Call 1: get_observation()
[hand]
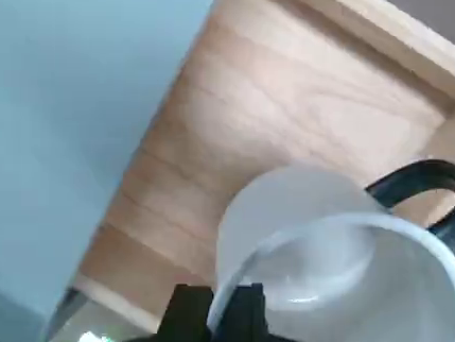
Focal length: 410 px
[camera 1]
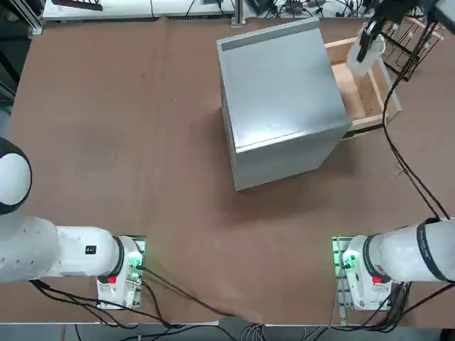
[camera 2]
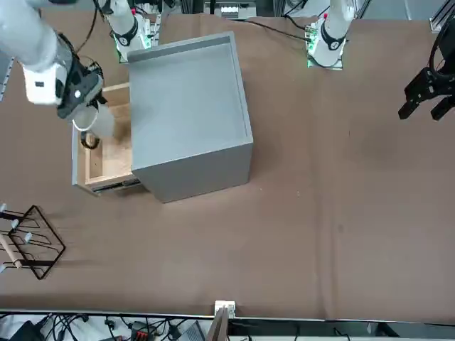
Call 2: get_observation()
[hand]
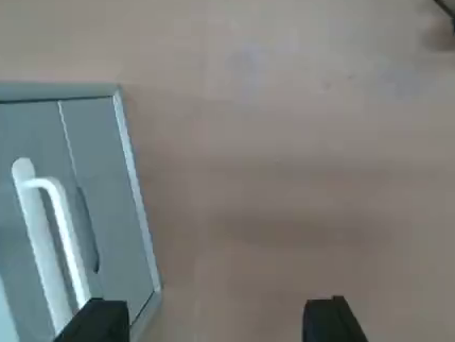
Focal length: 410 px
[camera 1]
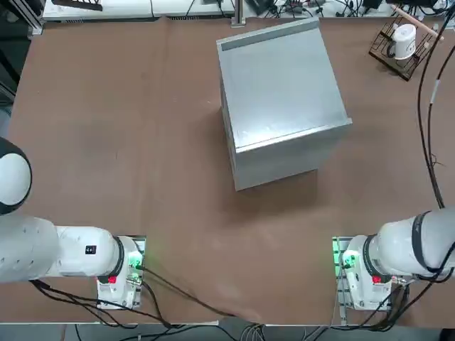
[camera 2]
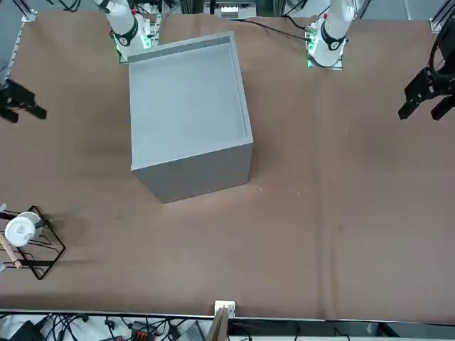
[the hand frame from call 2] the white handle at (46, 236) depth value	401 millimeters
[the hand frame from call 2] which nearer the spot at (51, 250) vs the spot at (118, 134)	The spot at (51, 250)
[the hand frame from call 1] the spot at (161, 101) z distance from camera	217 millimeters
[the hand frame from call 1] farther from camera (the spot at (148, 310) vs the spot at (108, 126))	The spot at (148, 310)
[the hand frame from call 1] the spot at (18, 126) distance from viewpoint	231 millimeters
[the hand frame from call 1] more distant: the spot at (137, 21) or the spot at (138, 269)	The spot at (138, 269)
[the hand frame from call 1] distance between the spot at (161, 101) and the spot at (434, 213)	192 millimeters
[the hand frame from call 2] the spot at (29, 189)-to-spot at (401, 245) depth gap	223 millimeters
